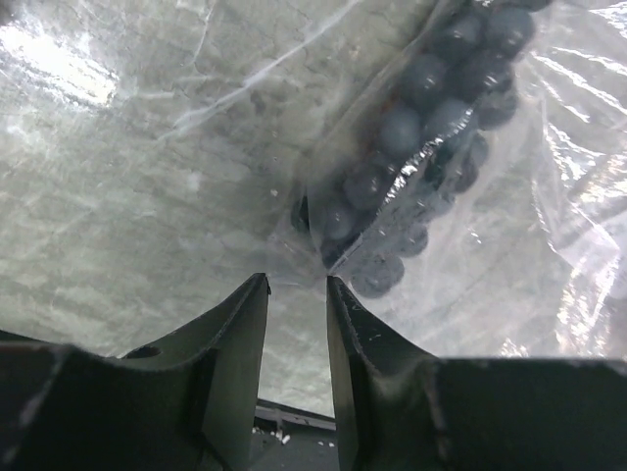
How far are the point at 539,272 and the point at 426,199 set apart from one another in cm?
16.2

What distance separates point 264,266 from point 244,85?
85 millimetres

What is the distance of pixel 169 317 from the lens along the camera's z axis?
0.622 feet

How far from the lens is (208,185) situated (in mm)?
160

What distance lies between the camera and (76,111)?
132 millimetres

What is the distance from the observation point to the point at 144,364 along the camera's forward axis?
0.064 metres

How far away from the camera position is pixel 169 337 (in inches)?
3.35

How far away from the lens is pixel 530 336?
0.980ft

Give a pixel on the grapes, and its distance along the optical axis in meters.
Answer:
[421, 108], 0.140 meters

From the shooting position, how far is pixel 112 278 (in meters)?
0.169

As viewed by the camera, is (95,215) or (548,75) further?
(548,75)

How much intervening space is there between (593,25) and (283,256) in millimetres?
179

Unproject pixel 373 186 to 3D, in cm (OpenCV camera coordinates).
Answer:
(2.3, -1.9, 14.6)

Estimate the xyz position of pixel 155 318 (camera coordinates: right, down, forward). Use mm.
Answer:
(-77, 39, 187)

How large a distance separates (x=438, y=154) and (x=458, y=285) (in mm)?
127

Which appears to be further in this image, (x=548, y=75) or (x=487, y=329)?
(x=487, y=329)

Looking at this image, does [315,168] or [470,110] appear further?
[315,168]

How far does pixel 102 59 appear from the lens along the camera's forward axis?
0.127m
